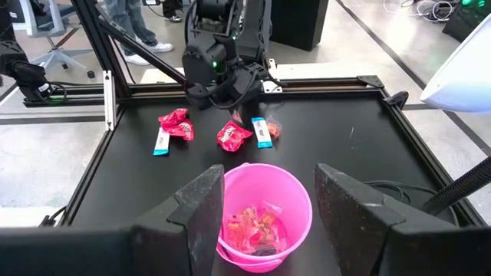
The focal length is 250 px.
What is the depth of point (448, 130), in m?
1.769
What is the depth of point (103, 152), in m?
0.570
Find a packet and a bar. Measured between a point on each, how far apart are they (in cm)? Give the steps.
Packet: pixel (232, 134), depth ~ 58.4 cm
Bar: pixel (261, 132), depth ~ 59.8 cm
Offset in the image plane ~ 6.9 cm
Depth offset = 59.8 - 58.4 = 1.4 cm
Distance = sqrt(offset in the image plane**2 + depth offset**2) = sqrt(6.9**2 + 1.4**2) = 7.0 cm
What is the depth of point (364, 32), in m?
2.984
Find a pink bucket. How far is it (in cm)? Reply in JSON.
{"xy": [264, 191], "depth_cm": 41.8}
